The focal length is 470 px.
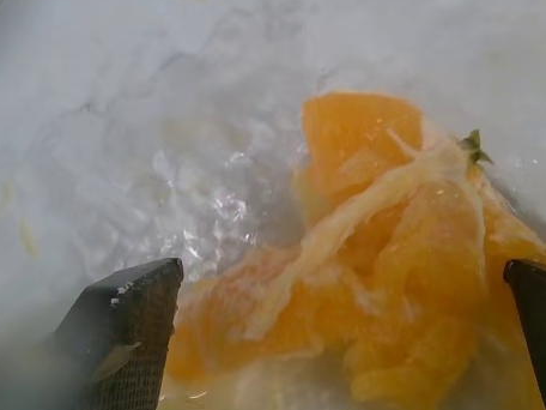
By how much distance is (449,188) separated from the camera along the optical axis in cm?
9.1

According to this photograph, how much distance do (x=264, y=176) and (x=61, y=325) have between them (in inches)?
2.89

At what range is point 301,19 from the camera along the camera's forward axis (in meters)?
0.152

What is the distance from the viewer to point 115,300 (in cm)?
7.1

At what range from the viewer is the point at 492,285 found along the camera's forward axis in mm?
92

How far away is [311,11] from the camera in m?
0.153

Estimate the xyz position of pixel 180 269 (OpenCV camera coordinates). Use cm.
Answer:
(-2.0, 1.4, 10.2)

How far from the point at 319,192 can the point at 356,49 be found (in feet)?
0.207

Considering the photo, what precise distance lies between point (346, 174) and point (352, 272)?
22 mm

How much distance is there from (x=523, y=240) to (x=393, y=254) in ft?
0.097

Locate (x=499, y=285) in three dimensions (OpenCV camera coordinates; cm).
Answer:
(4.6, 1.6, 9.2)

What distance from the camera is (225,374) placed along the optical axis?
0.336 ft

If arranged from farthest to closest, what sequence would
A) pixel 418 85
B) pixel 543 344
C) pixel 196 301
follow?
pixel 418 85
pixel 196 301
pixel 543 344

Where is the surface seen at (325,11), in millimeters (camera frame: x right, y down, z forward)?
(16, -61, 152)

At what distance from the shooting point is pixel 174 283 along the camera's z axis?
3.83 inches

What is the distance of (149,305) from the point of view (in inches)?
3.27

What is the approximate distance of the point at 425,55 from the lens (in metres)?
0.139

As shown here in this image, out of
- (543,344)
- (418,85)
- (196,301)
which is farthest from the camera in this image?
(418,85)

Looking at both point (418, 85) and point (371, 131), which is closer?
point (371, 131)

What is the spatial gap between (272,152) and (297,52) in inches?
1.40

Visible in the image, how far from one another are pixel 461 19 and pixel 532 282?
0.300 ft

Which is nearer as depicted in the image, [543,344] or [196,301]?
[543,344]

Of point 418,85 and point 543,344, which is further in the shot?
point 418,85
